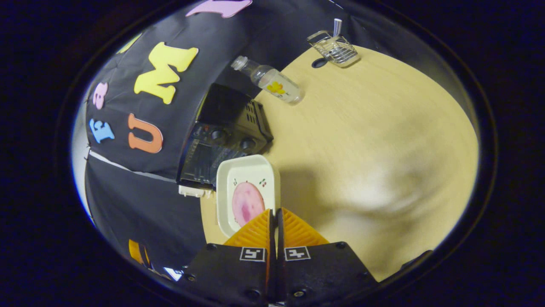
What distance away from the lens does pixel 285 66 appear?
40.6cm

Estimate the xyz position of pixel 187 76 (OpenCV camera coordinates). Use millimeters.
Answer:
(-335, -355, 355)

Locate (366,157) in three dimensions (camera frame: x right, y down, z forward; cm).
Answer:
(13.6, -0.3, 18.0)

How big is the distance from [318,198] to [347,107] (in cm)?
19.6

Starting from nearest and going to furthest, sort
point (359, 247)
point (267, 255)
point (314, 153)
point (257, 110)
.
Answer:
1. point (267, 255)
2. point (359, 247)
3. point (314, 153)
4. point (257, 110)

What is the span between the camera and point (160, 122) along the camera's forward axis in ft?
1.587

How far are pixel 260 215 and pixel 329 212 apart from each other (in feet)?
0.429

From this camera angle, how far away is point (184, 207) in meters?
0.769

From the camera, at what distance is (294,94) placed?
0.878ft

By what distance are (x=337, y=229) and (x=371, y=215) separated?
5.9cm

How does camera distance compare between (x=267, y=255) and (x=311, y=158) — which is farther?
(x=311, y=158)

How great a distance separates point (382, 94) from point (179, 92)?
649mm

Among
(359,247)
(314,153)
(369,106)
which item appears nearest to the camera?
(359,247)

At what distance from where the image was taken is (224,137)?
0.244 m

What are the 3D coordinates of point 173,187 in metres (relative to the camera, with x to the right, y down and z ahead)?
(-0.635, 0.197, 0.677)

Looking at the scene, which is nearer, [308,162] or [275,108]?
[308,162]

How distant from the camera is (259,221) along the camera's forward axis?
113 mm

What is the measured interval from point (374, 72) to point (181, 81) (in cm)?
61.8

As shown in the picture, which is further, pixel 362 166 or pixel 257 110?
pixel 257 110

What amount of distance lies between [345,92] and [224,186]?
12.16 inches

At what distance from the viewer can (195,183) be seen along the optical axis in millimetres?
409

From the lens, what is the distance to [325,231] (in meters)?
0.191

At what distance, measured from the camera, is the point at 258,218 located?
118mm
